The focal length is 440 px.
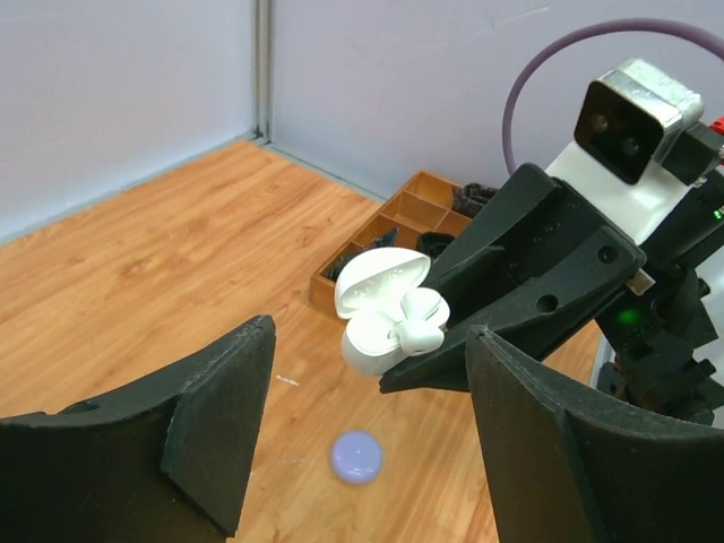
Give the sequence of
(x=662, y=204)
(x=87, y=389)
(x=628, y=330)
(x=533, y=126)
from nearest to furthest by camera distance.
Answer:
(x=662, y=204)
(x=628, y=330)
(x=87, y=389)
(x=533, y=126)

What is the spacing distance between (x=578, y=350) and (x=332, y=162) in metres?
0.575

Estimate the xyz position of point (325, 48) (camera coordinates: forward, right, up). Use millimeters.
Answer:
(771, -77, 400)

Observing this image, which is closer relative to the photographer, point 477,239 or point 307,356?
point 477,239

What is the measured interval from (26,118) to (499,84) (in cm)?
63.7

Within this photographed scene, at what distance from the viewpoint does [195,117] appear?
2.538ft

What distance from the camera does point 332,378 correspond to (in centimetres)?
48.8

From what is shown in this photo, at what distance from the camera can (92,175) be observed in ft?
2.146

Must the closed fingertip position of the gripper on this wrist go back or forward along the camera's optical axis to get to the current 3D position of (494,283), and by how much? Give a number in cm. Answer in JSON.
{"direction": "forward", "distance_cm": 8.6}

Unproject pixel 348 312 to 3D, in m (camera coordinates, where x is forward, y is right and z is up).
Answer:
(0.175, -0.008, -0.015)

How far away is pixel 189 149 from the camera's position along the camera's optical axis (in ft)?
2.616

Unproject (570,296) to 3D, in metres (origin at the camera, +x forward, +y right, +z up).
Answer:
(0.192, 0.088, -0.009)

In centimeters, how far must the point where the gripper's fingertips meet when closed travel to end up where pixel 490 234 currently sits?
9.6

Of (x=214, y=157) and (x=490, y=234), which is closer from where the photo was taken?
(x=490, y=234)

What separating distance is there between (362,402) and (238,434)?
0.373 m

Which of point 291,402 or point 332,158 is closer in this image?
point 291,402

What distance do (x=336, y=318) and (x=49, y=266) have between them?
1.186 feet

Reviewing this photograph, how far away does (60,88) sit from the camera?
56.0cm

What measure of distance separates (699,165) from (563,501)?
17.5cm

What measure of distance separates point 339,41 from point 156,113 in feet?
1.072

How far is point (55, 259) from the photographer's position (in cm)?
55.2

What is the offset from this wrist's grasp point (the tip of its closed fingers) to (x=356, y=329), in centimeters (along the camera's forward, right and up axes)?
(2.3, -0.4, -0.3)

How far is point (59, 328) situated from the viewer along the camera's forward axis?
0.477 metres

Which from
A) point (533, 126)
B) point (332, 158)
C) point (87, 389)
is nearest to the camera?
point (87, 389)

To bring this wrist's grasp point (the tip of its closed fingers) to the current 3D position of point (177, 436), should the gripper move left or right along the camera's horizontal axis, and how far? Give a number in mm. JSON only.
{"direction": "left", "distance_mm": 34}

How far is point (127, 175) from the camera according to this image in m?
0.704

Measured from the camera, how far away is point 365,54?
0.740 metres
